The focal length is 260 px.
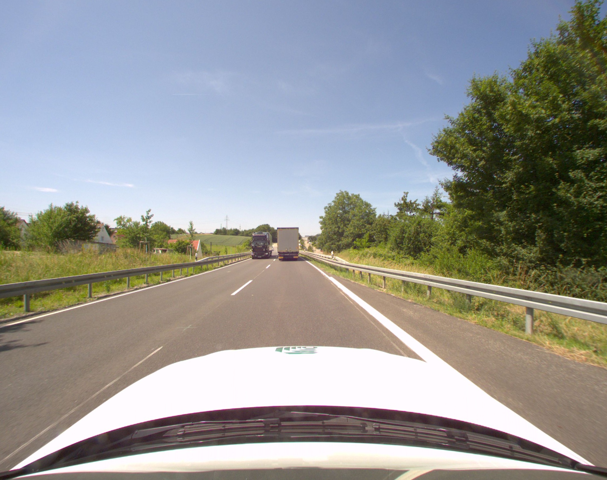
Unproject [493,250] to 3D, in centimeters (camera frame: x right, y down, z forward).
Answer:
(701, 41, 990)

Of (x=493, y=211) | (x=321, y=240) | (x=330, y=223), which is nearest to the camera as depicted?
(x=493, y=211)

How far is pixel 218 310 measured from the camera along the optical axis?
658 centimetres

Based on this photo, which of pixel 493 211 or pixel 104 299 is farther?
pixel 493 211

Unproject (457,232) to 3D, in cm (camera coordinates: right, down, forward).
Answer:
(640, -28, 1111)

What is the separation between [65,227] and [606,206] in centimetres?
3742

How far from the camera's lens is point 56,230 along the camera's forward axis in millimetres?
24608

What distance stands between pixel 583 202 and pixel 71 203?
3823 cm

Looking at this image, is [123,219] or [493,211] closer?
[493,211]

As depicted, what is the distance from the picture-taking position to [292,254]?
33.4 meters

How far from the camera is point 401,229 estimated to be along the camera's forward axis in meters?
28.4

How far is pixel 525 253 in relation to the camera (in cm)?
875

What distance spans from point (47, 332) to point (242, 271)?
13.7 metres

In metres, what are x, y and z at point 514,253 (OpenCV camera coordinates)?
(6.84, 0.44, 8.71)

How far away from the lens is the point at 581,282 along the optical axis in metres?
7.13

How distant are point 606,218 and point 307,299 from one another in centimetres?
800

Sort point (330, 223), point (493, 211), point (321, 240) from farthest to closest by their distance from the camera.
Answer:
point (321, 240) > point (330, 223) > point (493, 211)

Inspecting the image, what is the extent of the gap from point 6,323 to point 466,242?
14.9 metres

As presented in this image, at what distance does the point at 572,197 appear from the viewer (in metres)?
7.12

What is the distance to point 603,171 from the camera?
6.79 m

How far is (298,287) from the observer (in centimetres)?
1043

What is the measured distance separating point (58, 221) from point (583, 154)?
35412mm
